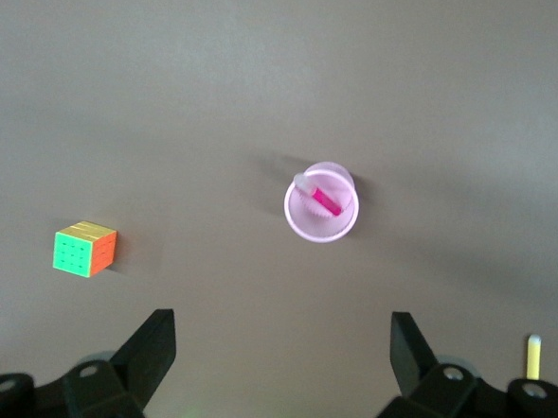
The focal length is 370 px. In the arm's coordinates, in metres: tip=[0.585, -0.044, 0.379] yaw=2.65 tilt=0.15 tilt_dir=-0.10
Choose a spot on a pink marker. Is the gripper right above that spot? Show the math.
Pink marker: at (304, 183)
Going straight down, the gripper lands at: (331, 205)
Offset right in the image ≈ -0.027 m
Offset up in the image ≈ 0.036 m
Image right, in the arm's axes = (cos(yaw), sin(yaw)) = (cos(2.65), sin(2.65)) = (-0.882, 0.472)
Image up, in the arm's axes = (-sin(yaw), cos(yaw)) = (-0.472, -0.882)
Move = offset right × image right + offset up × image up = -0.027 × (-0.882, 0.472) + 0.036 × (-0.472, -0.882) = (0.007, -0.044) m
Target = tip + move = (0.585, -0.044) + (0.007, -0.044) = (0.592, -0.088) m
Length of the move = √(0.007² + (-0.044)²) = 0.045 m
Lined up (within 0.02 m)? 0.045 ≥ 0.02, so no
